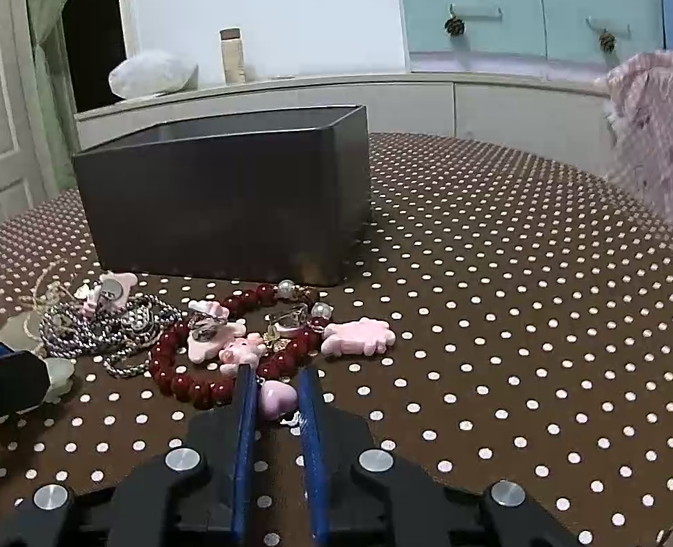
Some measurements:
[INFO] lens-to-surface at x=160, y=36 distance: 142.3 cm
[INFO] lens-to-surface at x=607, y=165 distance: 88.7 cm
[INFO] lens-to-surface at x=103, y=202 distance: 19.6 cm
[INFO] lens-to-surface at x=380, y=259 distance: 21.2 cm
